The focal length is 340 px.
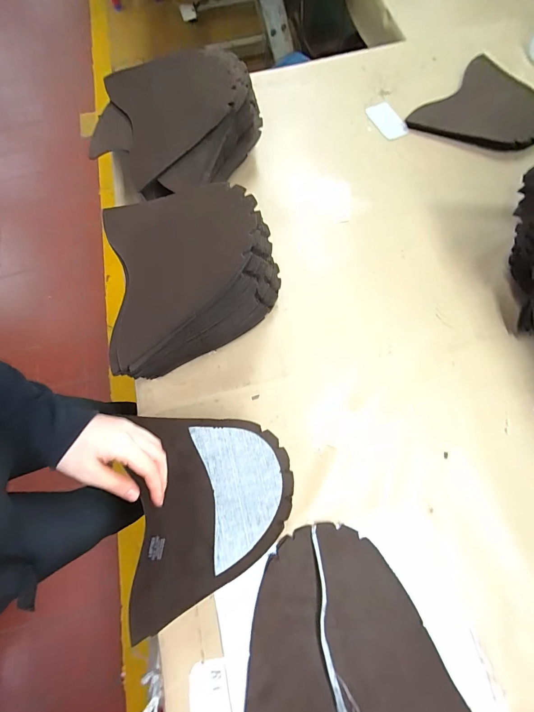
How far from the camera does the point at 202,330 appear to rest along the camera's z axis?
43.9 cm

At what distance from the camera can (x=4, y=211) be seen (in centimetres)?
163.0

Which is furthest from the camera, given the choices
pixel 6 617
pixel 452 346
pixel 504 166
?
pixel 6 617

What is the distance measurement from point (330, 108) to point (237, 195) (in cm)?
42.4

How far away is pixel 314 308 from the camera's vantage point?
1.896ft

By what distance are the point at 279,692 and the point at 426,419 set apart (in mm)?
389

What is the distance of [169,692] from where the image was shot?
15.95 inches

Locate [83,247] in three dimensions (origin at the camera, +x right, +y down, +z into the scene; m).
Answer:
(-0.807, -0.476, 1.479)

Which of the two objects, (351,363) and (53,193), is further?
(53,193)

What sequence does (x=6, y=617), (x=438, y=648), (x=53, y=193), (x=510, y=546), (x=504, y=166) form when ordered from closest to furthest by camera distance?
(x=438, y=648) → (x=510, y=546) → (x=504, y=166) → (x=6, y=617) → (x=53, y=193)

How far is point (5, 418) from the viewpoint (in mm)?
306

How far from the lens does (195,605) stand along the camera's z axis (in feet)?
1.412

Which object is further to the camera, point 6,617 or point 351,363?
point 6,617

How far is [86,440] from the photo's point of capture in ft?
1.047

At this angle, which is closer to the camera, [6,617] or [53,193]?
[6,617]

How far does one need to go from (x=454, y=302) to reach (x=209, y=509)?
19.80 inches

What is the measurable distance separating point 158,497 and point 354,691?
1.063 feet

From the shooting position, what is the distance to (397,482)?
0.472 metres

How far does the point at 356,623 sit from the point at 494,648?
0.531 feet

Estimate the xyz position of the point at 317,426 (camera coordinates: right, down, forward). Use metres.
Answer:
(0.076, 0.106, 0.504)

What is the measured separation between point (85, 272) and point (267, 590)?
4.698ft

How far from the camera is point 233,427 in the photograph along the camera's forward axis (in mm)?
430

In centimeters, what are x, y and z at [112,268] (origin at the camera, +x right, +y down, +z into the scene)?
(-64.8, -36.5, 140.5)
